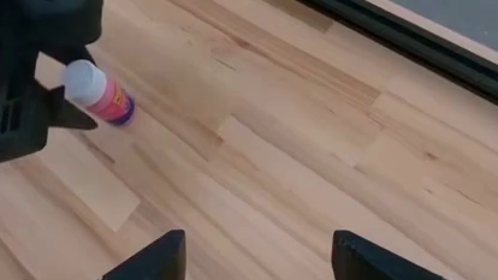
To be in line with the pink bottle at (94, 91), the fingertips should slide 13.3 centimetres to the left.
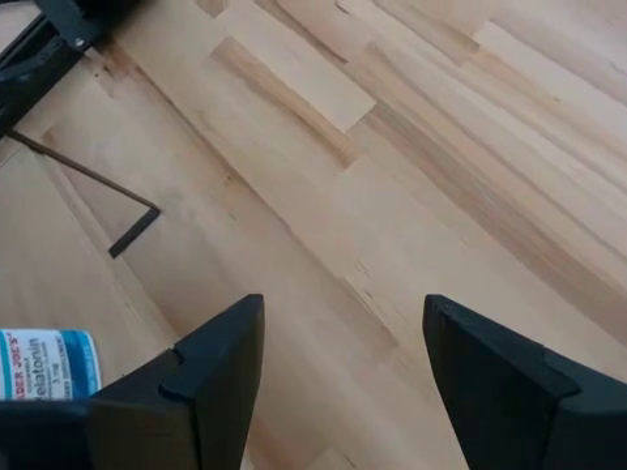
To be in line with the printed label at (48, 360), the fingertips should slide 13.2 centimetres to the left.
